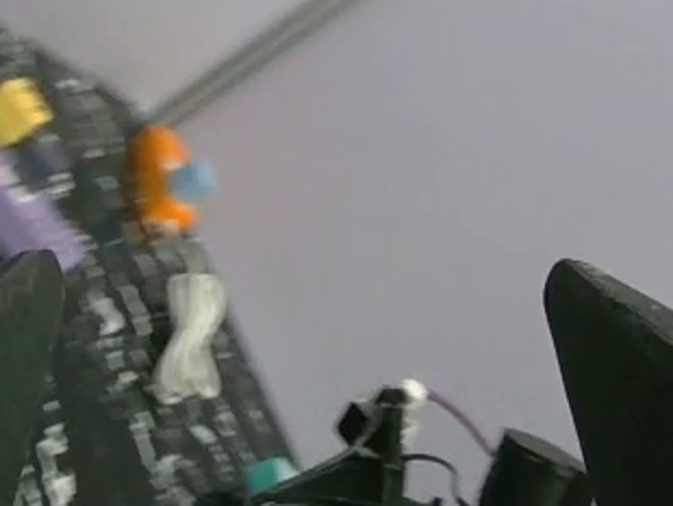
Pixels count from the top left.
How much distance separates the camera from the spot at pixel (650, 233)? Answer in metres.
Roughly 0.899 m
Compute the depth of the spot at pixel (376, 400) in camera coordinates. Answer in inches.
Roughly 24.3 in
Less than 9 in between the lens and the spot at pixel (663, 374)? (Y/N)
Y
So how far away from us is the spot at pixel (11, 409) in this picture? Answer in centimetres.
Roughly 12.5 cm
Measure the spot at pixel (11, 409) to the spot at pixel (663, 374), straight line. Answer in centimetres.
Roughly 9.0 cm
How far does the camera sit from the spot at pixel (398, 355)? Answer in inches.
Roughly 38.1 in
